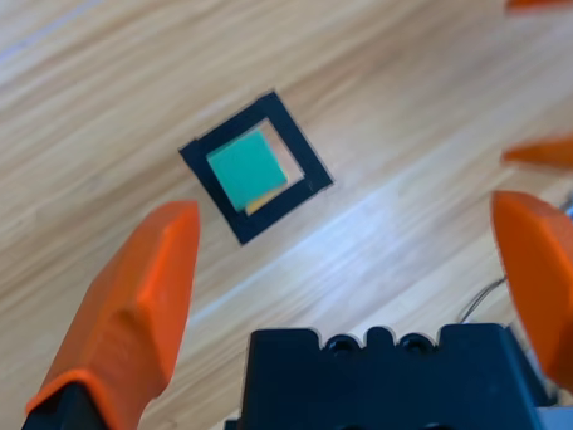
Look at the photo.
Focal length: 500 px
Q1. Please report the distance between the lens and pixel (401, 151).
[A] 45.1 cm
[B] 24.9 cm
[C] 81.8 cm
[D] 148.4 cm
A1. [A]

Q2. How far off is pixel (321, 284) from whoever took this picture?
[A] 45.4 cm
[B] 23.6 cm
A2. [A]

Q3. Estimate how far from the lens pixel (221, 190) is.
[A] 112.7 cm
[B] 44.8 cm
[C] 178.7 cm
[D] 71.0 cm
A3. [B]

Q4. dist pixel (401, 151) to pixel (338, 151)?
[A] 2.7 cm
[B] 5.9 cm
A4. [B]

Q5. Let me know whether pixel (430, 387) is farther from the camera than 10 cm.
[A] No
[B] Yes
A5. [A]

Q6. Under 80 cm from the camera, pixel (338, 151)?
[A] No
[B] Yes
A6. [B]

